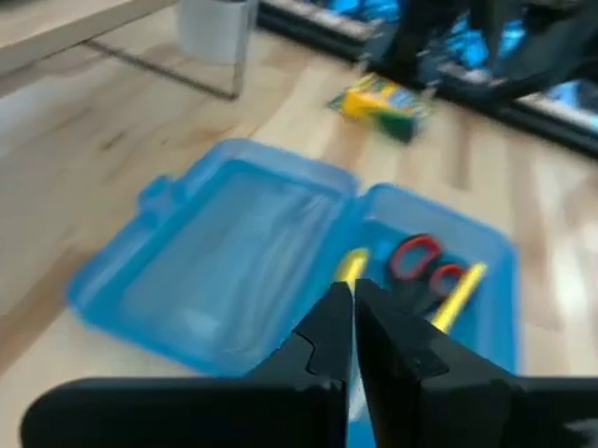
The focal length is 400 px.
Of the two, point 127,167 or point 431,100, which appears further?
point 431,100

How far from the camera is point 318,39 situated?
621mm

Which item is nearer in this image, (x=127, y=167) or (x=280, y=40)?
(x=127, y=167)

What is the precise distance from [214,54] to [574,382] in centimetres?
54.4

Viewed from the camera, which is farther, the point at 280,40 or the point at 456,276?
the point at 280,40

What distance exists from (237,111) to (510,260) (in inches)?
12.55

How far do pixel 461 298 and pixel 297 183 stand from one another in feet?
0.583

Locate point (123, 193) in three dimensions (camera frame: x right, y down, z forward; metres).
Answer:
(-0.143, -0.025, 0.335)

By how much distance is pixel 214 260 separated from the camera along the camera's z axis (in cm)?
30.9

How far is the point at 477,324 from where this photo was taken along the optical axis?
1.040 ft

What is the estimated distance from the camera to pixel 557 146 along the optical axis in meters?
0.595

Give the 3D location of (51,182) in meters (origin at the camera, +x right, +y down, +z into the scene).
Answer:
(-0.196, -0.033, 0.326)

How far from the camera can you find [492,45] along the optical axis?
0.862 ft

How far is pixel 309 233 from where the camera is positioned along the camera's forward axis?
350mm

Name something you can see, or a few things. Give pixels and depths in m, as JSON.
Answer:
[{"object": "crayon box", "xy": [383, 102], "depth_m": 0.489}]

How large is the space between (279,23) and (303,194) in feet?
1.245

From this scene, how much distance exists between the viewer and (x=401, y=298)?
31.6 cm

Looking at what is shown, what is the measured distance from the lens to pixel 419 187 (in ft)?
1.432
